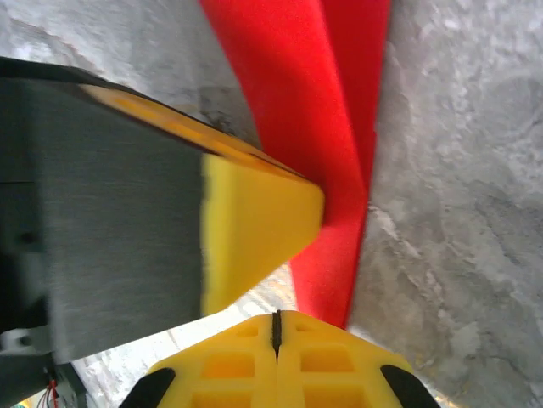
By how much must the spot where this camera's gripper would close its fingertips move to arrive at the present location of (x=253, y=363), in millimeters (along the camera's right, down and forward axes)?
(-5, -2, -25)

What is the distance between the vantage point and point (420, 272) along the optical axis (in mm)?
81

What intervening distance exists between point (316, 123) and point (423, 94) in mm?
28

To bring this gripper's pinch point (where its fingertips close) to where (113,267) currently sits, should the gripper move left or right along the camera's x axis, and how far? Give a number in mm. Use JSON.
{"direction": "left", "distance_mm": 33}

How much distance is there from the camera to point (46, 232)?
0.204ft

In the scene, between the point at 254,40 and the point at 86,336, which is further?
the point at 254,40

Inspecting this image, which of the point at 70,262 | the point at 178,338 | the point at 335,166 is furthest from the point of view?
the point at 178,338

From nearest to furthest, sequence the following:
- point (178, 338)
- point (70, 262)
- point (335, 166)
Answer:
point (70, 262), point (335, 166), point (178, 338)

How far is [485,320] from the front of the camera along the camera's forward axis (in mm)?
73

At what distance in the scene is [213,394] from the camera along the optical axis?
0.058m

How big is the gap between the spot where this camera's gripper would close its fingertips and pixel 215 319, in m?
0.062

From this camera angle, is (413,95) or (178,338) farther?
(178,338)

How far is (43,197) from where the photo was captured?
0.199 feet

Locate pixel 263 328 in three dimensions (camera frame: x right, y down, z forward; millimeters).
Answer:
(-2, 30, 80)

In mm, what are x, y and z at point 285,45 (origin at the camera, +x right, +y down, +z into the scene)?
(3, -43, 90)

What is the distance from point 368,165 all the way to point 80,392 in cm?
41.5

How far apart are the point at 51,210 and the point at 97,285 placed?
17mm

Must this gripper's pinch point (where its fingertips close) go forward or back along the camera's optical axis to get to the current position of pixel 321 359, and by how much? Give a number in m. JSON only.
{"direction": "back", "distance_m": 0.022}

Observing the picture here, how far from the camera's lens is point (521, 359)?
7.0 cm

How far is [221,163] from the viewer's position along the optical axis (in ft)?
0.204

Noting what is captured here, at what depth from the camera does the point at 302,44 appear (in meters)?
0.086

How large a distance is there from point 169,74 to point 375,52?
8.9 centimetres

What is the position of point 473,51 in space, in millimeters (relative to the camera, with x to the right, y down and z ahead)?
(40, -30, 64)

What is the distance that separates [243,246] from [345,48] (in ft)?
0.173

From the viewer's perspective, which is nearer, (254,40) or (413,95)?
(413,95)

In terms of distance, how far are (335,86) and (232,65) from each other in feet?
0.137

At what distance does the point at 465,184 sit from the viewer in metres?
0.070
